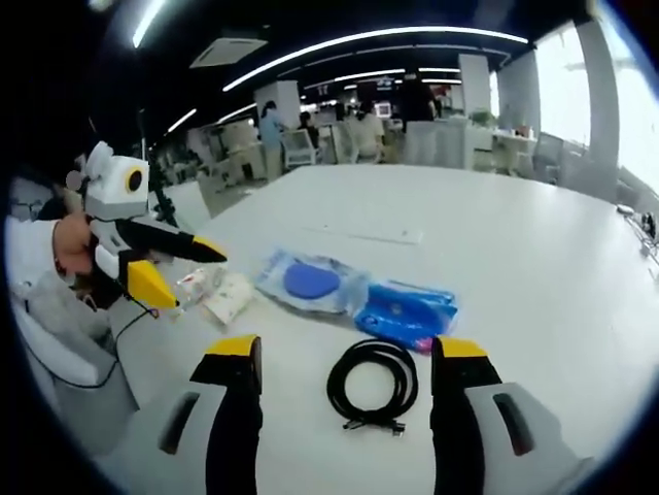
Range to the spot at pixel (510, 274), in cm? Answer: 31.0 cm
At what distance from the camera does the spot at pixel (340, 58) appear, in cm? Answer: 381.5 cm
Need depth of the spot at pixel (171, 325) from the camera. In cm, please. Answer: 31.9 cm
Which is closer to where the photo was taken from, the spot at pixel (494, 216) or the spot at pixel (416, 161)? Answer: the spot at pixel (494, 216)
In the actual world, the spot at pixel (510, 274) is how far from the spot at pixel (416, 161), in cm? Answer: 134.0 cm
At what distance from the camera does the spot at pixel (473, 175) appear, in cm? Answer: 75.6 cm
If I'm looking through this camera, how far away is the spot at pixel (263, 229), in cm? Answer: 60.4 cm
